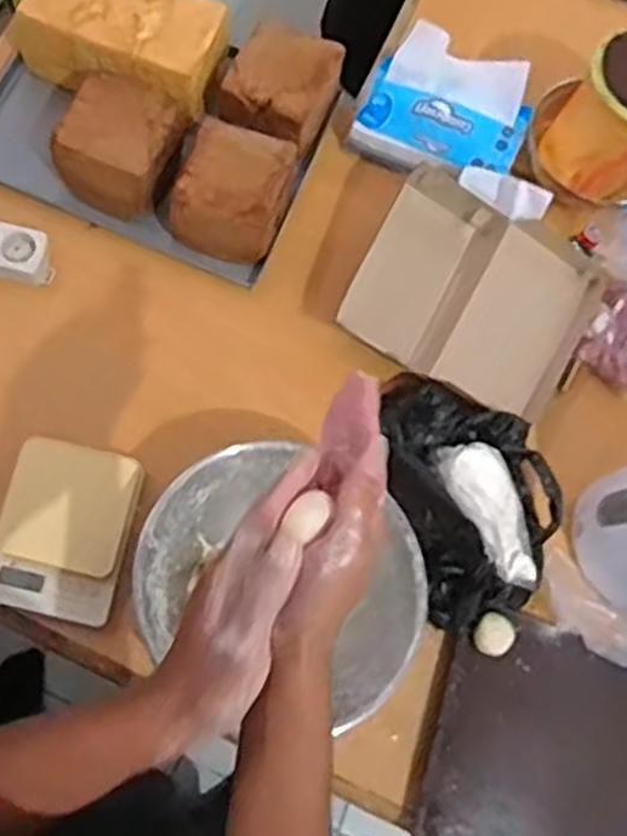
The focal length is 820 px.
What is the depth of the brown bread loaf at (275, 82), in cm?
96.4
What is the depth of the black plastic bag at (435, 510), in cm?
84.3
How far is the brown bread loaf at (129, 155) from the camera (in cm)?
92.7
